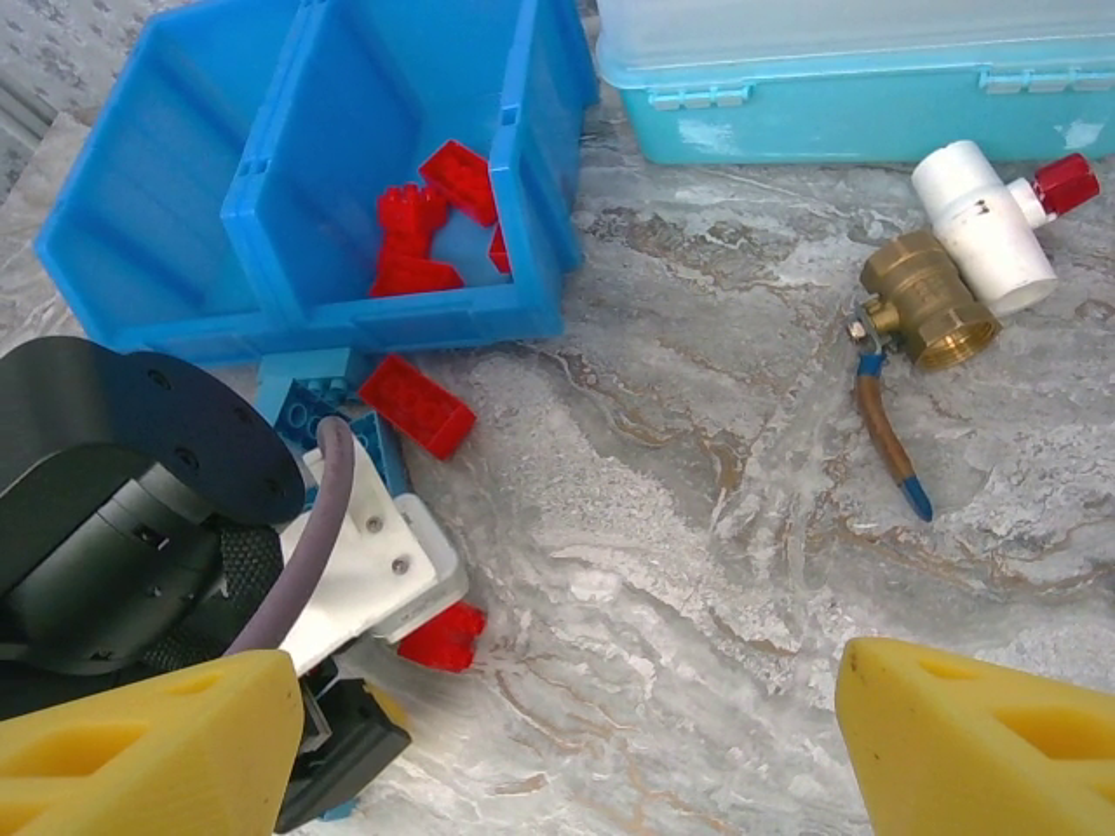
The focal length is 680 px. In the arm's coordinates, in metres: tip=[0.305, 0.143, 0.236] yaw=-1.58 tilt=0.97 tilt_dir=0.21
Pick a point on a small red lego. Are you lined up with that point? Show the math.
Small red lego: at (443, 643)
Spot straight below the gripper: (736, 745)
Gap right in the image ≈ -0.122 m
Gap up in the image ≈ 0.046 m
Image right, in the arm's axes = (cos(yaw), sin(yaw)) = (cos(-1.58), sin(-1.58)) = (-0.009, -1.000)
Image up, in the arm's axes = (-sin(yaw), cos(yaw)) = (1.000, -0.009)
Move = gap right × image right + gap up × image up = -0.122 × (-0.009, -1.000) + 0.046 × (1.000, -0.009) = (0.047, 0.122) m
Goal = tip + move = (0.305, 0.143) + (0.047, 0.122) = (0.352, 0.265) m
Length of the move = √(0.047² + 0.122²) = 0.131 m
Lined up (within 0.02 m)? 0.131 ≥ 0.02, so no
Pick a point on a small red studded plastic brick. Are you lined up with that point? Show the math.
Small red studded plastic brick: at (401, 392)
Spot straight below the gripper: (736, 745)
Gap right in the image ≈ -0.156 m
Gap up in the image ≈ 0.184 m
Image right, in the arm's axes = (cos(yaw), sin(yaw)) = (cos(-1.58), sin(-1.58)) = (-0.009, -1.000)
Image up, in the arm's axes = (-sin(yaw), cos(yaw)) = (1.000, -0.009)
Move = gap right × image right + gap up × image up = -0.156 × (-0.009, -1.000) + 0.184 × (1.000, -0.009) = (0.185, 0.154) m
Goal = tip + move = (0.305, 0.143) + (0.185, 0.154) = (0.490, 0.297) m
Length of the move = √(0.185² + 0.154²) = 0.241 m
Lined up (within 0.02 m)? 0.241 ≥ 0.02, so no
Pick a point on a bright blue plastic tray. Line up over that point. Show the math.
Bright blue plastic tray: at (237, 227)
Spot straight below the gripper: (736, 745)
Gap right in the image ≈ -0.206 m
Gap up in the image ≈ 0.244 m
Image right, in the arm's axes = (cos(yaw), sin(yaw)) = (cos(-1.58), sin(-1.58)) = (-0.009, -1.000)
Image up, in the arm's axes = (-sin(yaw), cos(yaw)) = (1.000, -0.009)
Move = gap right × image right + gap up × image up = -0.206 × (-0.009, -1.000) + 0.244 × (1.000, -0.009) = (0.246, 0.204) m
Goal = tip + move = (0.305, 0.143) + (0.246, 0.204) = (0.551, 0.347) m
Length of the move = √(0.246² + 0.204²) = 0.320 m
Lined up before moving (within 0.02 m)? 0.320 ≥ 0.02, so no
